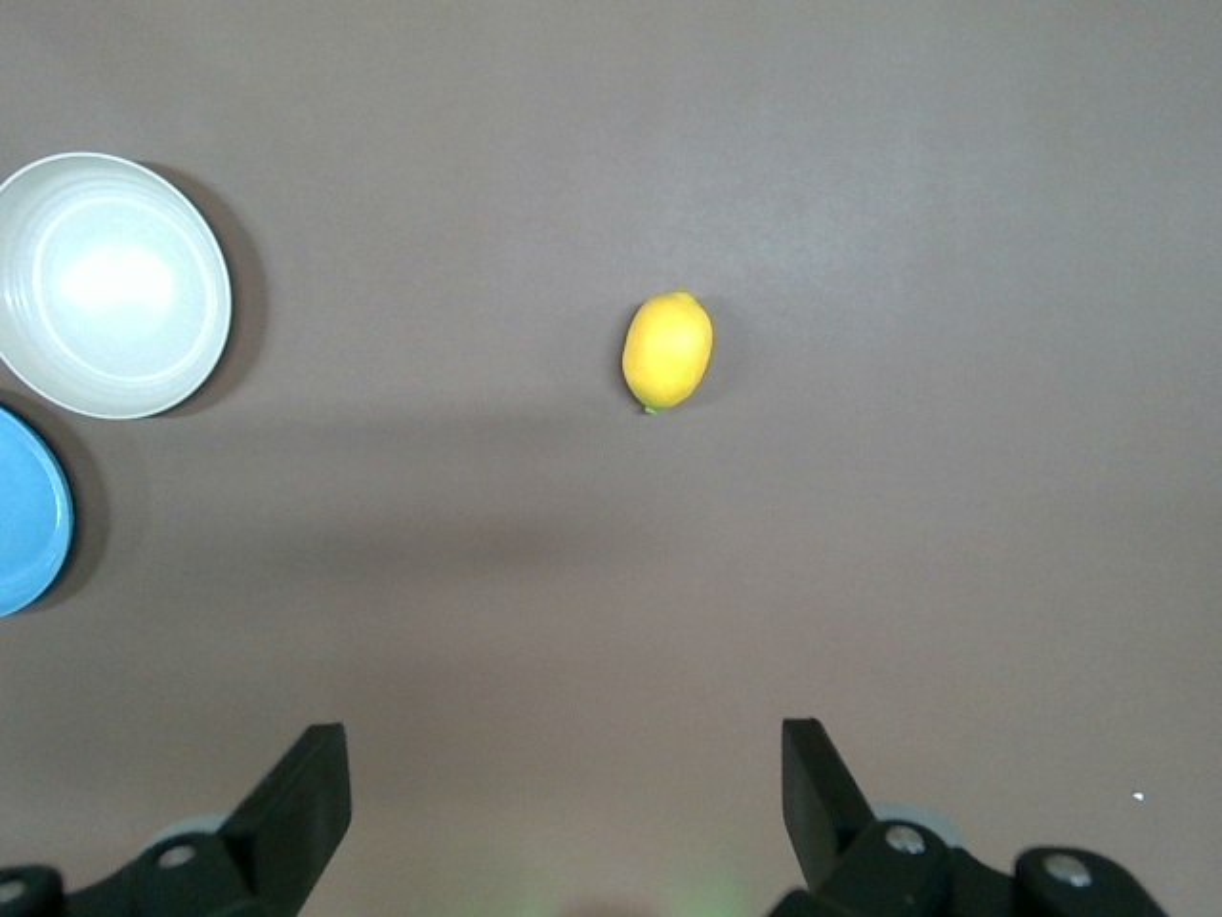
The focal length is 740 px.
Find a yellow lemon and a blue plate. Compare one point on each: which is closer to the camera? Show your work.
Yellow lemon: at (669, 344), depth ≈ 52.0 cm
Blue plate: at (35, 501), depth ≈ 60.7 cm
Depths: 52.0 < 60.7
Closer to the camera: yellow lemon
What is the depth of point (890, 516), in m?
0.604
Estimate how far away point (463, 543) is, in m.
0.620
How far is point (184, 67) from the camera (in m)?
0.549
